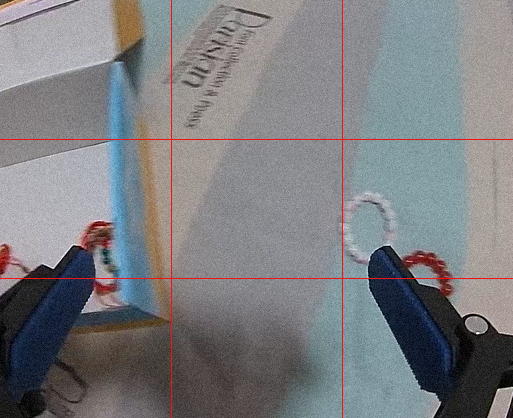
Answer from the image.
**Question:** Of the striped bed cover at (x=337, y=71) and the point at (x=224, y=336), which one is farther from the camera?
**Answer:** striped bed cover at (x=337, y=71)

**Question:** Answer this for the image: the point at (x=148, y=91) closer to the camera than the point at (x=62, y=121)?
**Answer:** Nope.

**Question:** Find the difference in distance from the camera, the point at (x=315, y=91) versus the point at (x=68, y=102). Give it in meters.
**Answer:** 0.109

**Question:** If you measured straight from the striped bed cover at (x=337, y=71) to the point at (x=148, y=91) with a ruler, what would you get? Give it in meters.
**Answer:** 0.261

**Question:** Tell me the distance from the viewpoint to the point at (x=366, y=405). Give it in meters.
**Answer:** 0.278

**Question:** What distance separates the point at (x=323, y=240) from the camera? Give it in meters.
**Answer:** 0.341

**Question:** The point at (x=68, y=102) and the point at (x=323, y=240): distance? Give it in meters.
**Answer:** 0.304

